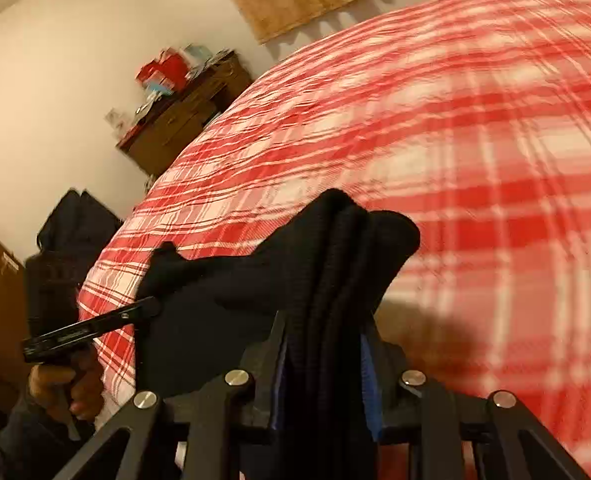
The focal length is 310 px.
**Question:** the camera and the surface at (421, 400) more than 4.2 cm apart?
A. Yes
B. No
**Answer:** A

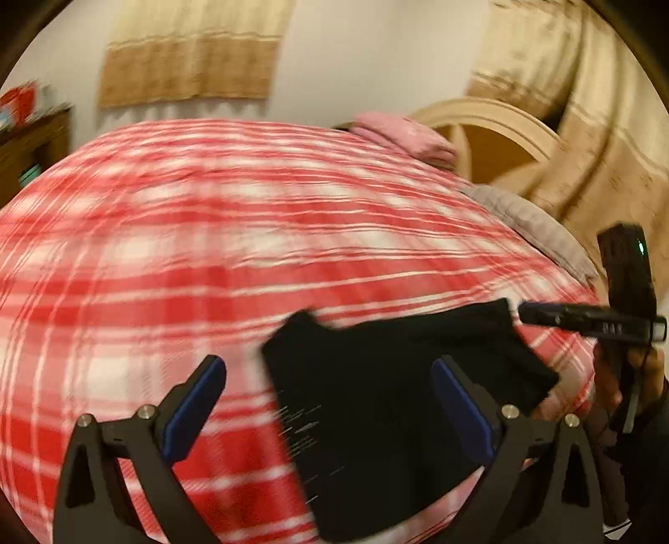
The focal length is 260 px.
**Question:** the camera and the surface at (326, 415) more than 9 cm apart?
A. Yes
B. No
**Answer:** A

